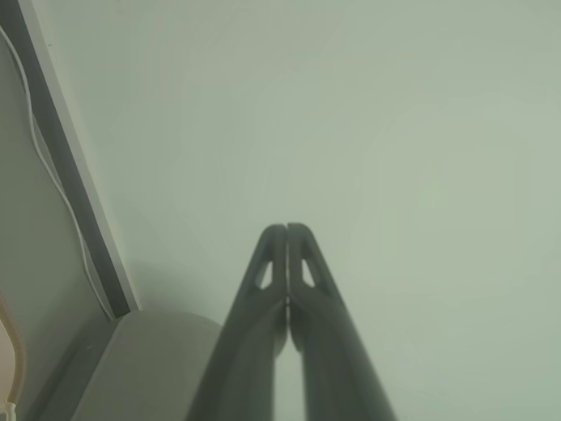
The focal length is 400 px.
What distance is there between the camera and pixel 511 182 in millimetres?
750

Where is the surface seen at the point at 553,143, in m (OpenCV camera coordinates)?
(0.509, -0.125, 0.706)

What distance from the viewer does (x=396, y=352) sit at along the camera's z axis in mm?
1006

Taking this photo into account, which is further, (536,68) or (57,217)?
(57,217)

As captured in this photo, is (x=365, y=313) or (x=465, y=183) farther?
(x=365, y=313)

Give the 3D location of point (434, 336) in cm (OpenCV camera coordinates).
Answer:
(38.1, 31.0, 96.0)

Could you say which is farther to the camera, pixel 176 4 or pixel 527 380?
pixel 527 380

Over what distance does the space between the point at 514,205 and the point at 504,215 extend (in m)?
0.028

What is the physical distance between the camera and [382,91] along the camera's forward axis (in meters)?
0.681

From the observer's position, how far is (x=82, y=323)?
2.892 ft

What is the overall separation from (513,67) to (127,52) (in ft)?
2.166

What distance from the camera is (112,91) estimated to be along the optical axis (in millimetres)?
722

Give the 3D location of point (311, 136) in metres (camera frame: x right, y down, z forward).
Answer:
(0.059, -0.139, 0.735)

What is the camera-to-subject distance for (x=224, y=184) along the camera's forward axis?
80.2 cm

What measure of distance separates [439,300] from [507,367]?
0.298 metres

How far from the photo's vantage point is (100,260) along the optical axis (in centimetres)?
92.5

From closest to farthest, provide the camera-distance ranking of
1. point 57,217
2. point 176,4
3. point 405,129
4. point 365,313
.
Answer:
point 176,4 → point 405,129 → point 57,217 → point 365,313

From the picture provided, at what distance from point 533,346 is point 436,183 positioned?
53.6 cm

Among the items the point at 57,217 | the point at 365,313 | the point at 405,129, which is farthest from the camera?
the point at 365,313

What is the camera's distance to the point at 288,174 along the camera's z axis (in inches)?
30.63

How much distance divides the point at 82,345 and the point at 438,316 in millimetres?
789

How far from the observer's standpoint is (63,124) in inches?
29.43

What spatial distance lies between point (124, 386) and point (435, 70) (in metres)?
0.756
